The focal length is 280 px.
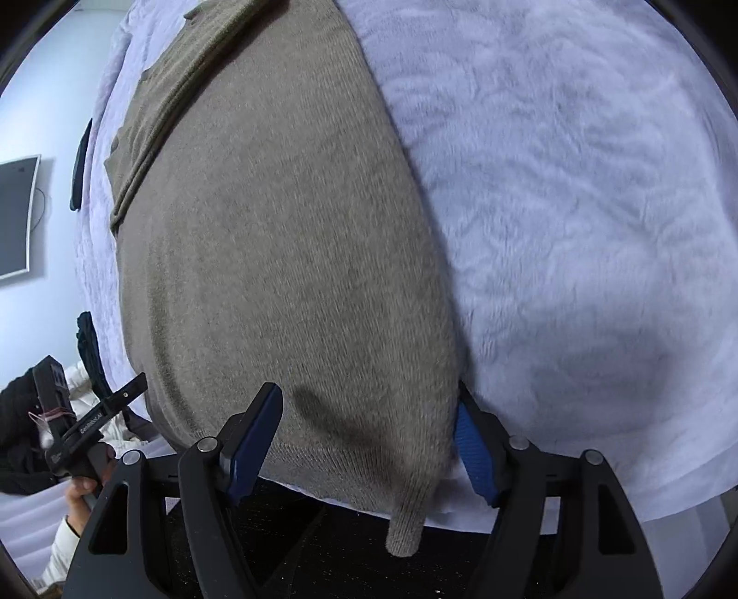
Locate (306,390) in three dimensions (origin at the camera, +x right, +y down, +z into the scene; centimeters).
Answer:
(-2.8, 3.5, 13.0)

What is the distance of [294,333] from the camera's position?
12.7 centimetres

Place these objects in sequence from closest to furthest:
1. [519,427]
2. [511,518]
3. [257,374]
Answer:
1. [511,518]
2. [519,427]
3. [257,374]

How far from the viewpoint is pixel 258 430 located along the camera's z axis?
0.285 ft

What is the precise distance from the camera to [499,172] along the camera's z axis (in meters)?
0.081

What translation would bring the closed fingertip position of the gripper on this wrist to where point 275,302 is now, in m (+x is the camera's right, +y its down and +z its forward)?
(-0.044, -0.043, 0.000)

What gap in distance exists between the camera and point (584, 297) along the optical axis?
0.078 m

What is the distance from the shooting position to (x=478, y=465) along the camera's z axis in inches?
2.92

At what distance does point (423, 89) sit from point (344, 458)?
0.168m

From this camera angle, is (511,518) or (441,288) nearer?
(511,518)

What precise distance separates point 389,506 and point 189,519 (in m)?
0.116

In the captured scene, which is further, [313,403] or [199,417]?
[199,417]

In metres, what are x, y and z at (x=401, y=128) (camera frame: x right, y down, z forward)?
(0.014, -0.072, 0.091)

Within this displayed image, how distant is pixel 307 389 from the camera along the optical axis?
0.130 meters

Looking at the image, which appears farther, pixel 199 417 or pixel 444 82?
pixel 199 417

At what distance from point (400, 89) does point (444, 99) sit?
1.9 cm

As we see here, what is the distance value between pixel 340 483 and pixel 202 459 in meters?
0.097

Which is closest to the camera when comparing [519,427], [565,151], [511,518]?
[511,518]

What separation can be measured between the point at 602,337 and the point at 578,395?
0.080 ft

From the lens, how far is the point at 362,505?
14.2cm

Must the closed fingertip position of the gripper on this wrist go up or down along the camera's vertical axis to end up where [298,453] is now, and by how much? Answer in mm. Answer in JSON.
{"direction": "down", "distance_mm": 40}

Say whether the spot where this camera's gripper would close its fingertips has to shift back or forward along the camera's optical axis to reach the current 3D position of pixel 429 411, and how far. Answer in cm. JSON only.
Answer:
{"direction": "back", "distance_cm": 2.8}

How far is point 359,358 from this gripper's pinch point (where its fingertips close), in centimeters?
2.5

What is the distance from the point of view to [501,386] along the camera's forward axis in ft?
0.323

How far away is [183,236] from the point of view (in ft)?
0.552

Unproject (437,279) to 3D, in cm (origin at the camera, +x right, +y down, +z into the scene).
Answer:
(2.5, -1.2, 9.6)

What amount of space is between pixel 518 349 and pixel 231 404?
160 mm
